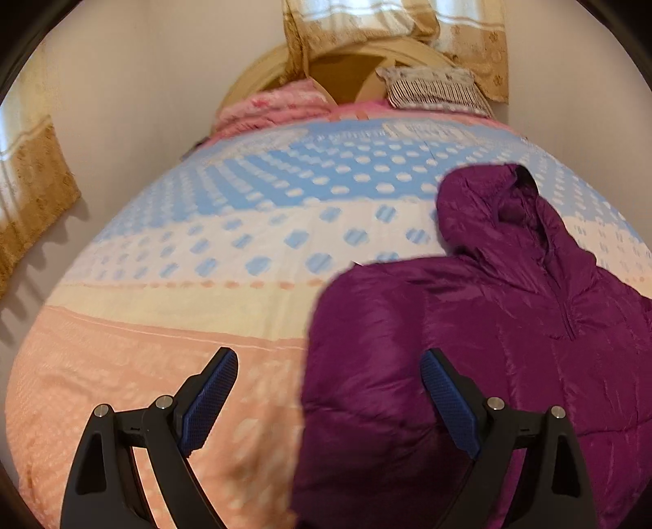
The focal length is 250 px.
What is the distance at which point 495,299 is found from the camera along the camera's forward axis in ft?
0.562

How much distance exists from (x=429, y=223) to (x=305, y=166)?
31.1cm

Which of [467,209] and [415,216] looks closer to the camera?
[467,209]

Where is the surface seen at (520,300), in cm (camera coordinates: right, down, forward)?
(16.7, 1.8, 16.9)

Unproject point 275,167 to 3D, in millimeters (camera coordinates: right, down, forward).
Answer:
(-118, -253, 520)

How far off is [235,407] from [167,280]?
8.22 inches

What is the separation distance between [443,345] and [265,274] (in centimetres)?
19.4

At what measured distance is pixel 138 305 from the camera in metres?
0.260

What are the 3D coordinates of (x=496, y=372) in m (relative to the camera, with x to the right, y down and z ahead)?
(0.107, 0.059, 0.124)

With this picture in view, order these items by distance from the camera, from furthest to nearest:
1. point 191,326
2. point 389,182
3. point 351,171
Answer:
point 351,171
point 389,182
point 191,326

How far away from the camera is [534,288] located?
0.177 m

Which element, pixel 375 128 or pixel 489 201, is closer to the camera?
pixel 489 201

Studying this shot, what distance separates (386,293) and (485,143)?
717 millimetres

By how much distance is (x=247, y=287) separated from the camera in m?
0.255

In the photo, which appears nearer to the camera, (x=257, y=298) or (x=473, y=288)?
(x=473, y=288)

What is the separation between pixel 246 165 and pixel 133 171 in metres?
1.434

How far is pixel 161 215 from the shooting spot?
45.4 centimetres

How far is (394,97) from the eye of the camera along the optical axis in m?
1.007

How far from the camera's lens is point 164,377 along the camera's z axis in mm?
185

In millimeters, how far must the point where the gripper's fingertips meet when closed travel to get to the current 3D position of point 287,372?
72

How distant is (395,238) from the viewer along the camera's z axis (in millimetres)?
281

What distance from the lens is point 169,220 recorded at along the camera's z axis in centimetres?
41.9

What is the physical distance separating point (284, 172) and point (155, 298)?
13.90 inches

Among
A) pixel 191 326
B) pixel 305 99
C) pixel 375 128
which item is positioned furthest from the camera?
pixel 305 99

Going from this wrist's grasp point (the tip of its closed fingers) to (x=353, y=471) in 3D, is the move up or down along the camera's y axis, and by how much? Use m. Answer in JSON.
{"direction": "down", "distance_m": 0.058}

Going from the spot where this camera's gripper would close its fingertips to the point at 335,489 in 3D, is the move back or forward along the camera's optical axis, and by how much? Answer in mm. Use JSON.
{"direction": "back", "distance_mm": 40}

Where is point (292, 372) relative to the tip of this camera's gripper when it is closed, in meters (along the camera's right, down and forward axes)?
(-0.027, 0.037, 0.052)
